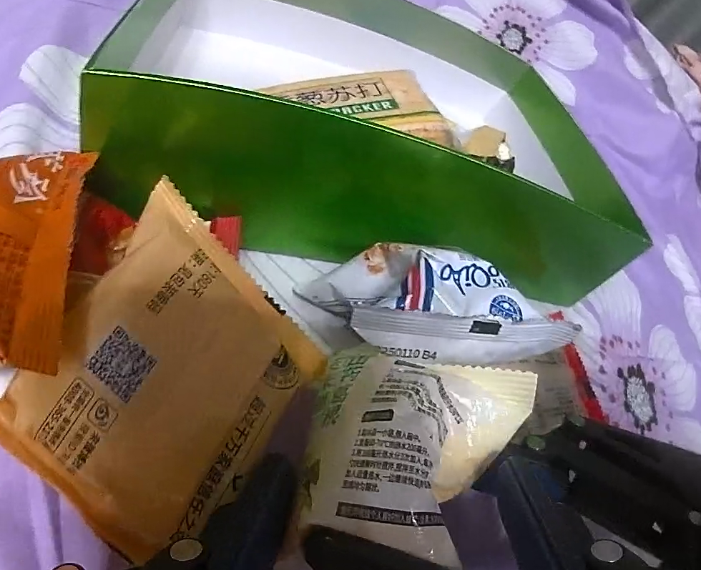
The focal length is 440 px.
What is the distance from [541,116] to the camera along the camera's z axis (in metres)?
0.29

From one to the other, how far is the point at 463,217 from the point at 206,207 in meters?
0.10

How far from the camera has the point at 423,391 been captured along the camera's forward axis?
0.11m

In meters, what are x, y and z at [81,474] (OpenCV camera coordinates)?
(-0.059, 0.037, 0.075)

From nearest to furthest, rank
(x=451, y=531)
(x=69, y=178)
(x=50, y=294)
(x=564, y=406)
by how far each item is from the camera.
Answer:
(x=50, y=294) → (x=69, y=178) → (x=451, y=531) → (x=564, y=406)

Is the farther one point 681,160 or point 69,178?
point 681,160

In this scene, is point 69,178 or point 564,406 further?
point 564,406

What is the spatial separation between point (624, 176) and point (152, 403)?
583 millimetres

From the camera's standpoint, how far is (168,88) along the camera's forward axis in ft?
0.36

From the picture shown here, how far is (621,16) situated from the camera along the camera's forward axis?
1.520 feet

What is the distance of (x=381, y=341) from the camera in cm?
12.8

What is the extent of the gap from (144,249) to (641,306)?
0.36 metres

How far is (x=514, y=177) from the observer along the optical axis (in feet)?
0.51

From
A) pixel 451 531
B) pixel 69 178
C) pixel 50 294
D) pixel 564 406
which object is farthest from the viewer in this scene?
pixel 564 406

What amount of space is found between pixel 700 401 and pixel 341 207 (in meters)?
0.34

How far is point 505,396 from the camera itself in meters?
0.12

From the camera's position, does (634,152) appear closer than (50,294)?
No

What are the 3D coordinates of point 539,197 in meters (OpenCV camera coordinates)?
(0.075, -0.037, 0.165)

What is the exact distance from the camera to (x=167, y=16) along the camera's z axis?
0.20 metres

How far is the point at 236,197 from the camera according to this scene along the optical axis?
14.9 centimetres

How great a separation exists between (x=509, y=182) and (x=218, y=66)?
195mm

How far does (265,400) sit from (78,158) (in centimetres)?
9.4

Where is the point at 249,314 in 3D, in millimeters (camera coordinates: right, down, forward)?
(-28, 8, 120)
